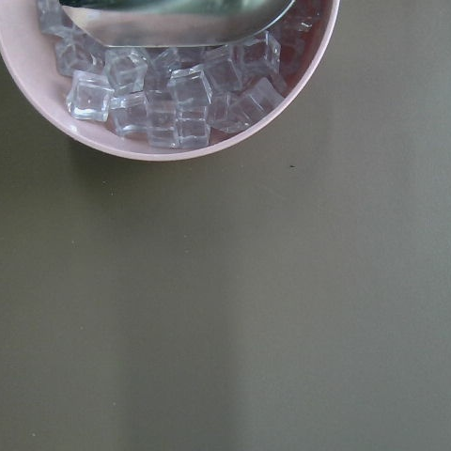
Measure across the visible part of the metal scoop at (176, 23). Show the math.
Real size ≈ 12.5 cm
Edges: (75, 23), (273, 23)
Size in the image = 273 - 75 = 198 px
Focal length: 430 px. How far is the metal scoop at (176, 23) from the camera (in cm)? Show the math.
Distance from the camera = focal length · real size / size in the image = 430 · 12.5 / 198 = 27.1 cm
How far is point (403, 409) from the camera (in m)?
0.332
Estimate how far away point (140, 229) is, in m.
0.346
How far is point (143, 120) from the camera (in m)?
0.294
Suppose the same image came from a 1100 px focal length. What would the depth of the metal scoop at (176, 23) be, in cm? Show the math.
Distance from the camera = focal length · real size / size in the image = 1100 · 12.5 / 198 = 69.4 cm
